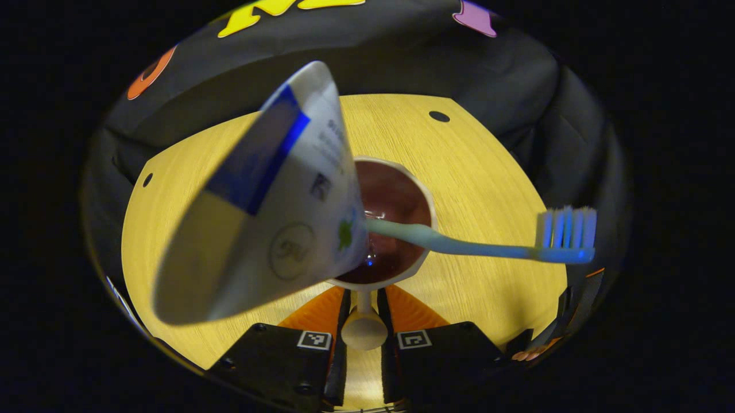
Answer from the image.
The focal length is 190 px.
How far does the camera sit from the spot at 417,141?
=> 34.0 cm
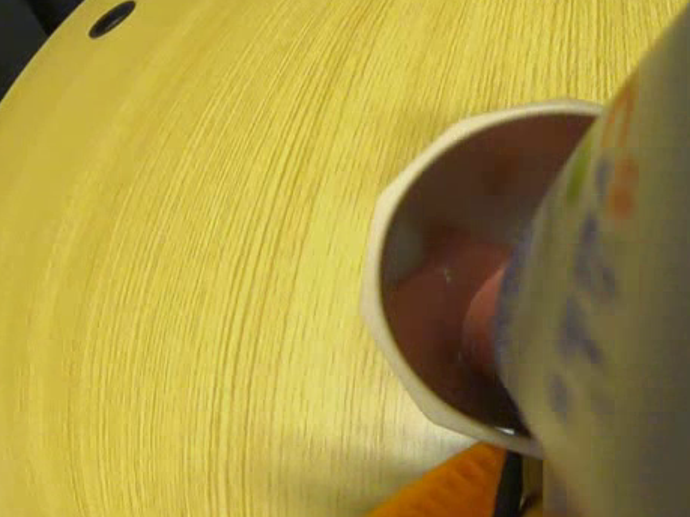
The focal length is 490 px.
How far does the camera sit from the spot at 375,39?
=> 29.4 cm
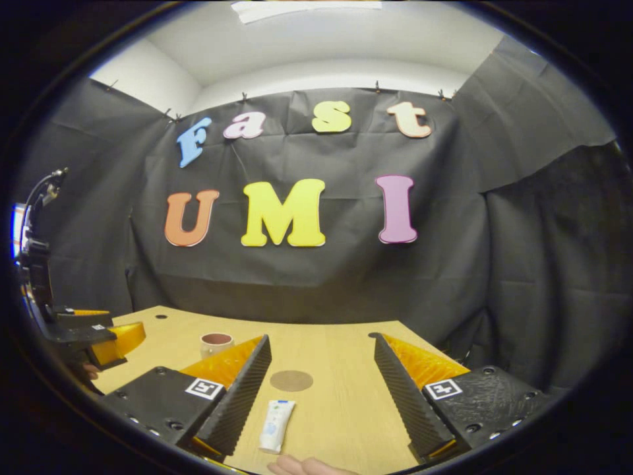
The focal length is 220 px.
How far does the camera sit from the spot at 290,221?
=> 87.7 cm
